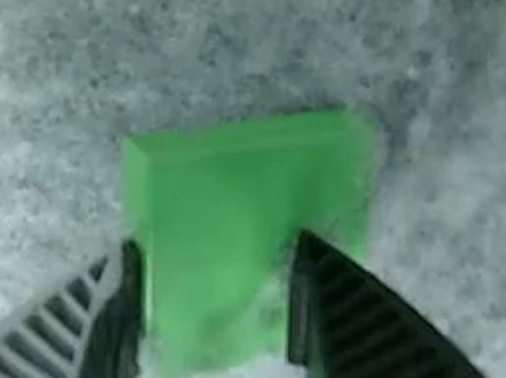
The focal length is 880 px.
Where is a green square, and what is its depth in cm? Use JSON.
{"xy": [246, 237], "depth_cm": 12.7}
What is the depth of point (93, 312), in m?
0.108
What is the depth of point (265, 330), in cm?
13.4
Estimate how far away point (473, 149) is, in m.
0.127
